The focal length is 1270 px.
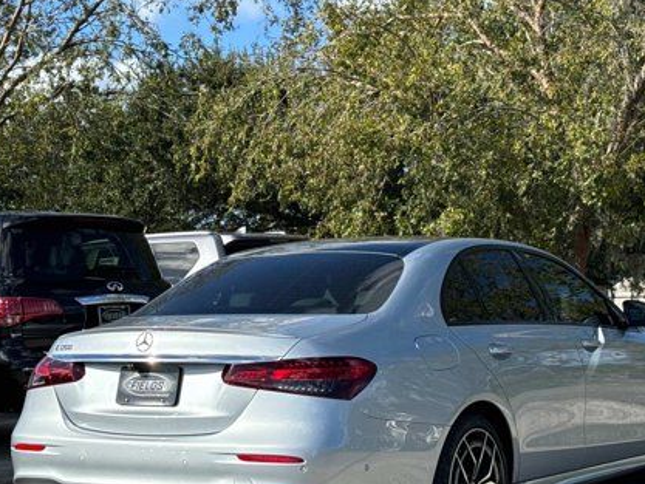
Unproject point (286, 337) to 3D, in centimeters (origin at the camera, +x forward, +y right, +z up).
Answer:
(559, -16, -42)

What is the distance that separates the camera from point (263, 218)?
117 feet

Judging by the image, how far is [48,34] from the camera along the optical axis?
1896 centimetres

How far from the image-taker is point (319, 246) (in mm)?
6963

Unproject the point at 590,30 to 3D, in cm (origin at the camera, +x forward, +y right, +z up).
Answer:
(1659, 349, 276)

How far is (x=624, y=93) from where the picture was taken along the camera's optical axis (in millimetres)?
16601

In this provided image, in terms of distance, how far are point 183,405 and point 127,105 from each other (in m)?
14.9

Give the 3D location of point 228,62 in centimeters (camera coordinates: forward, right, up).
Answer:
(2562, -187, 357)

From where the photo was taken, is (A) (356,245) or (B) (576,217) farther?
(B) (576,217)

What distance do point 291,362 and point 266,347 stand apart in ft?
0.45

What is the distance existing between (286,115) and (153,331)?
1314 centimetres

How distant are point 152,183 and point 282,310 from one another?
27821 mm

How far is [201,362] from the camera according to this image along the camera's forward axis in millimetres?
5598

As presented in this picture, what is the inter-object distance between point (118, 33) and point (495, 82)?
227 inches

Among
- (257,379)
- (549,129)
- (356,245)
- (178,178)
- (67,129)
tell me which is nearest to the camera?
(257,379)

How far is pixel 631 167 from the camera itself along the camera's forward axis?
16.0 metres

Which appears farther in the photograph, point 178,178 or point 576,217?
point 178,178

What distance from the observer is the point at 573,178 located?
643 inches

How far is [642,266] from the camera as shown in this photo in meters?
30.1

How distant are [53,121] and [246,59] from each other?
536 centimetres

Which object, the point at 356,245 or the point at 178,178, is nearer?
the point at 356,245

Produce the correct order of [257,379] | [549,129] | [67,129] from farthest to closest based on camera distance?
[67,129] > [549,129] > [257,379]

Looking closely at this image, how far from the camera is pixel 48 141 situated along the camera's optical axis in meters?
20.1
